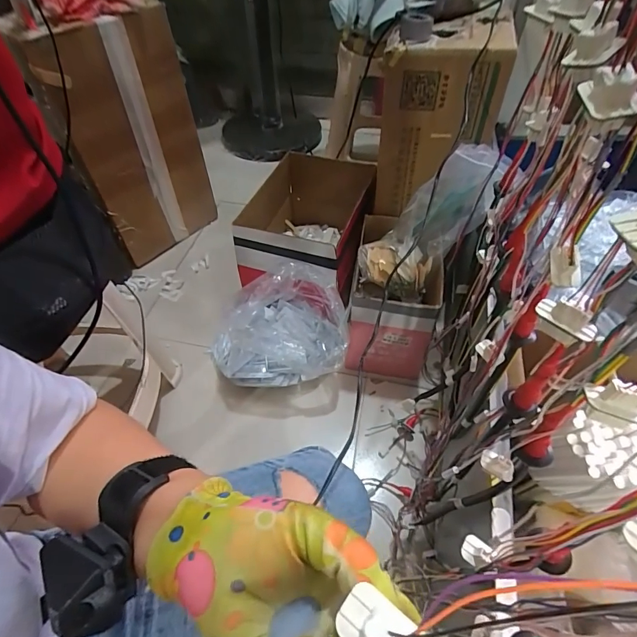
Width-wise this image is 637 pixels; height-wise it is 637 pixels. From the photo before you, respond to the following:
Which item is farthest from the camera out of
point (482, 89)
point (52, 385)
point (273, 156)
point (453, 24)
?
point (273, 156)

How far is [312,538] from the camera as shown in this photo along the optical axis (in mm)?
186

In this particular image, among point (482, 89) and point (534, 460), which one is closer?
point (534, 460)

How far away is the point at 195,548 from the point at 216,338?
80.1 cm

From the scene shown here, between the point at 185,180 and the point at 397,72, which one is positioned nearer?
the point at 397,72

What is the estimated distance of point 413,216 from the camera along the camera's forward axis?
0.81 m

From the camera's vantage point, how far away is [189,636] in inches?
14.04

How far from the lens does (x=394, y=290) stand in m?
0.85

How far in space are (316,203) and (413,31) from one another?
493 mm

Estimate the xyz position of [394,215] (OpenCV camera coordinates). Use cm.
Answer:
(18.3, -24.9, 95.2)

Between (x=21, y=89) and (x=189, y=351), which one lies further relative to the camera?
(x=189, y=351)

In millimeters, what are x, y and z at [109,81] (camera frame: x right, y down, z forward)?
(-473, -537, 881)

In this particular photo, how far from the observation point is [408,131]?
820 millimetres

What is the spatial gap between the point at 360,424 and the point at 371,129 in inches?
55.78

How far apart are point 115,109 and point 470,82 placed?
30.99 inches

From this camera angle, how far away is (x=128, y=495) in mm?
235

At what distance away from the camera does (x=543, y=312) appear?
0.30 m

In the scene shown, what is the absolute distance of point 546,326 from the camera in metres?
0.30

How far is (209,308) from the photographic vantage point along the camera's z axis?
41.73 inches

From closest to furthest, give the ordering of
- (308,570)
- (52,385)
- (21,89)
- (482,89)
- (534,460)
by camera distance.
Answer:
(308,570) < (52,385) < (534,460) < (21,89) < (482,89)

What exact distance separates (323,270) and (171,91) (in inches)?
22.79

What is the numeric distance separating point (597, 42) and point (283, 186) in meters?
0.95

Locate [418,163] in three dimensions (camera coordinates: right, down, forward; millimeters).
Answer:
(216, -334, 855)
